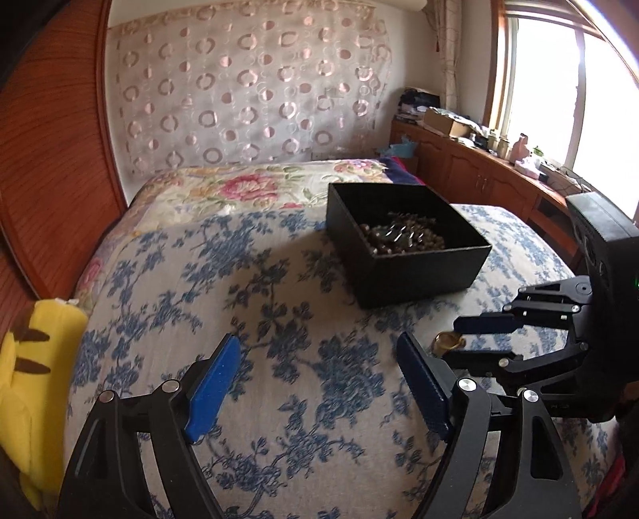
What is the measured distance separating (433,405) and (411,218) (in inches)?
9.69

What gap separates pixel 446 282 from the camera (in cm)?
20.2

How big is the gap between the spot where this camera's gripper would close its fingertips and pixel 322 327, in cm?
5.9

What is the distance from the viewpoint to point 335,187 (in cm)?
25.2

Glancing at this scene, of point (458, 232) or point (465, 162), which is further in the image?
point (465, 162)

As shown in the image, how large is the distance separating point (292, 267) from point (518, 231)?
409mm

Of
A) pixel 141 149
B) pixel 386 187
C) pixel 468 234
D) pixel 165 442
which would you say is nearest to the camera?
pixel 165 442

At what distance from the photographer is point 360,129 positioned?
189.5cm

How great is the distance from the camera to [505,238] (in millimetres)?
312

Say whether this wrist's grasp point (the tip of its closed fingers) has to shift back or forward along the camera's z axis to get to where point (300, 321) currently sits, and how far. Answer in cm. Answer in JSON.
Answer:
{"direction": "forward", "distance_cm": 6.1}

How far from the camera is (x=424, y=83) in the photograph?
1.67 meters

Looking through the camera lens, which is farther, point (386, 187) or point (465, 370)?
point (386, 187)

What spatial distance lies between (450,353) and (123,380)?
0.25 metres

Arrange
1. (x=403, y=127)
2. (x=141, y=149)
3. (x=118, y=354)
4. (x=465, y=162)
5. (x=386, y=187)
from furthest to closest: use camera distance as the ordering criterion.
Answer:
1. (x=403, y=127)
2. (x=141, y=149)
3. (x=465, y=162)
4. (x=386, y=187)
5. (x=118, y=354)

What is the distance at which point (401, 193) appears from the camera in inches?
10.73

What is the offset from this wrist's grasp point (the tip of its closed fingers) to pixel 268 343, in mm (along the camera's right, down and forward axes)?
(-38, 18, 45)

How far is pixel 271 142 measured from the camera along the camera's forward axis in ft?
5.99

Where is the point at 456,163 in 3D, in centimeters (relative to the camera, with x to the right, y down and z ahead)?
(94.6, -74.7, 138.8)

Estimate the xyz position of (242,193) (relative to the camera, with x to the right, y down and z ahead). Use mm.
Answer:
(-337, -343, 1009)

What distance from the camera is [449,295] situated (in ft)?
0.71

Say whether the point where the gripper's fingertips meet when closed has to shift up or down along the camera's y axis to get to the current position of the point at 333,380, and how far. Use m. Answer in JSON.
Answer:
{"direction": "down", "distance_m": 0.039}

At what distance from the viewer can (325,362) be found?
16.6cm

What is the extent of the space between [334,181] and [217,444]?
1.18m

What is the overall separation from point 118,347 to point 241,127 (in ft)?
6.53

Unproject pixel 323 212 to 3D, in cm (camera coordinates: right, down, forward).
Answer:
(0.6, -7.8, 31.7)

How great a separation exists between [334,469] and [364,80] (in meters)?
2.31
